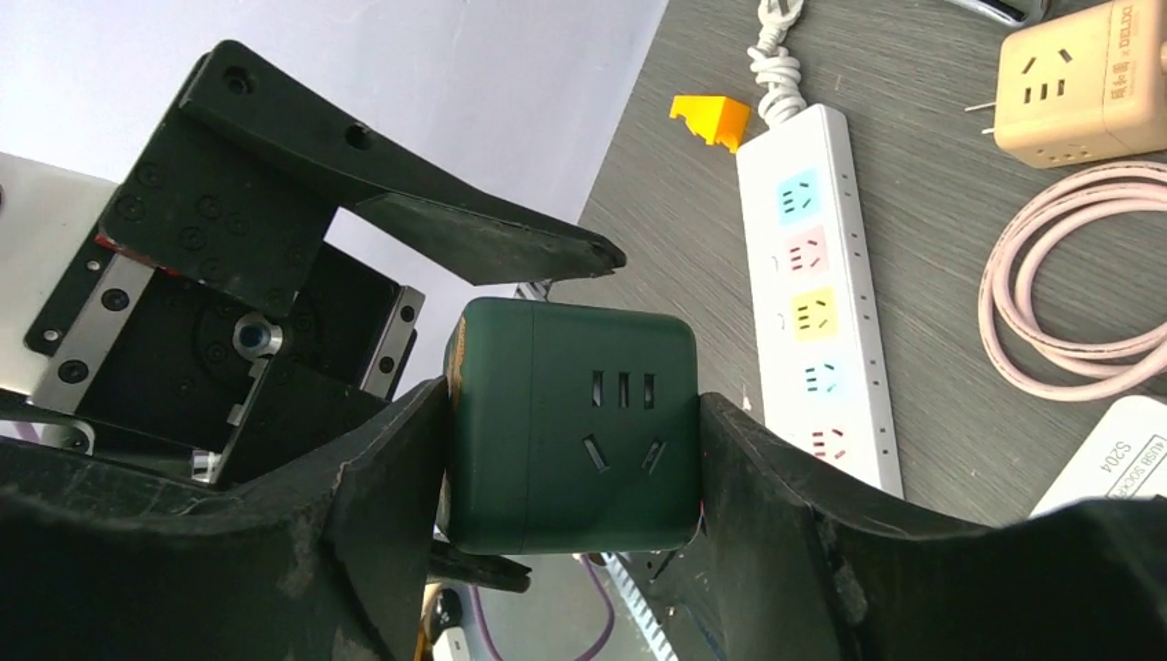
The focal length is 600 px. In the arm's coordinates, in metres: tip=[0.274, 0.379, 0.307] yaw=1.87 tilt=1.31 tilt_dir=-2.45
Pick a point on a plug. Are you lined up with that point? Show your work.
Plug: pixel (1079, 103)
Spot straight below the gripper: (1031, 436)
Offset right in the picture ~ 0.060 m
Offset up in the picture ~ 0.140 m
Picture right, in the arm's axes = (cos(yaw), sin(yaw)) = (cos(1.87), sin(1.87)) = (-0.295, 0.956)
Picture up, in the arm's axes = (-sin(yaw), cos(yaw)) = (-0.956, -0.295)
Move = offset right * picture right + offset up * picture up = 0.060 * (-0.295, 0.956) + 0.140 * (-0.956, -0.295) = (-0.152, 0.016) m
New position = tip + move = (0.274, 0.379) + (-0.152, 0.016) = (0.122, 0.395) m
Length of the move = sqrt((-0.152)**2 + 0.016**2) = 0.153 m
Lined up (within 0.02 m)? 0.153 >= 0.02, so no
